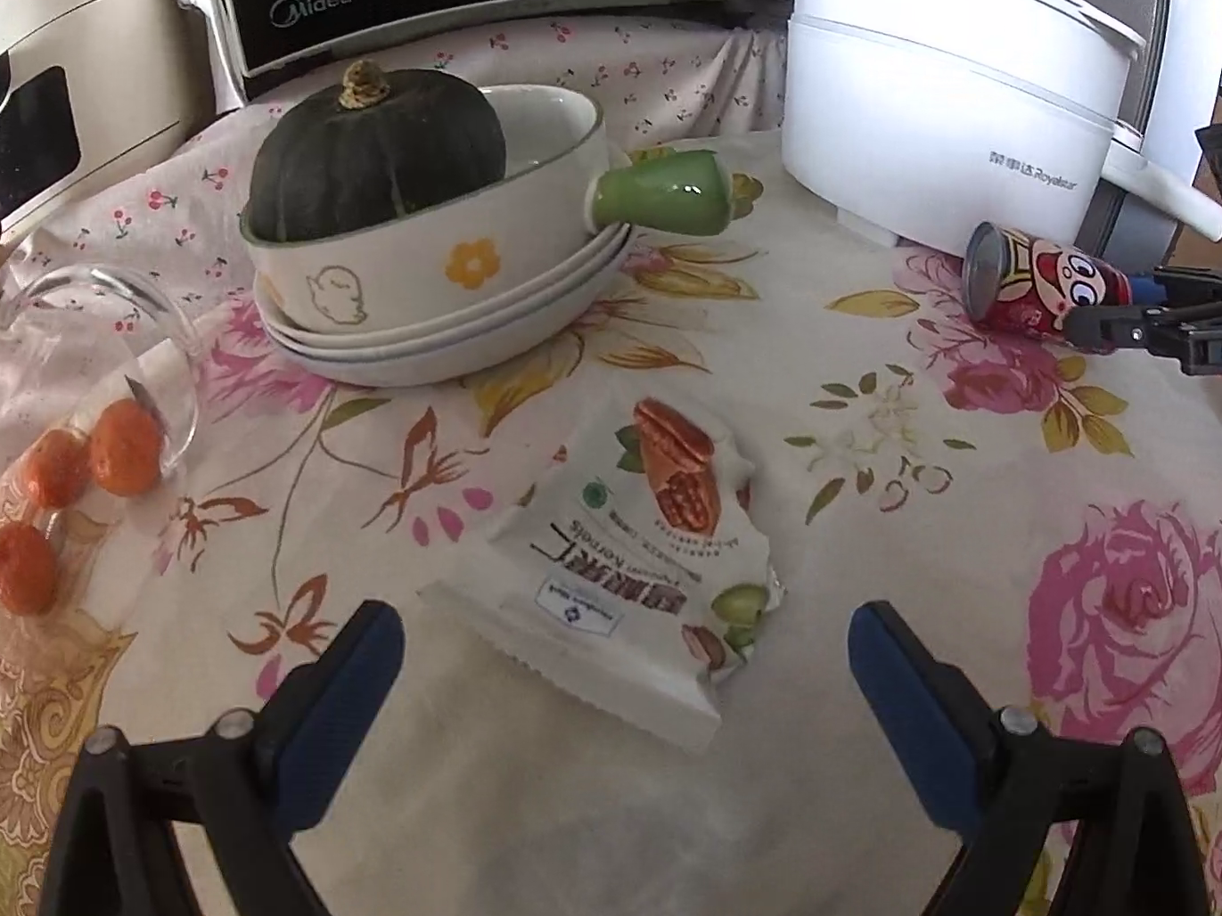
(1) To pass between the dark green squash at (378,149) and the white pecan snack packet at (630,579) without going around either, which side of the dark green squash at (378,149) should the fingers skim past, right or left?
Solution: right
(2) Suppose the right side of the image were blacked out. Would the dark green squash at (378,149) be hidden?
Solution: no
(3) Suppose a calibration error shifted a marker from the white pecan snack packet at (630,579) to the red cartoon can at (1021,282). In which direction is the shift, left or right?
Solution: right
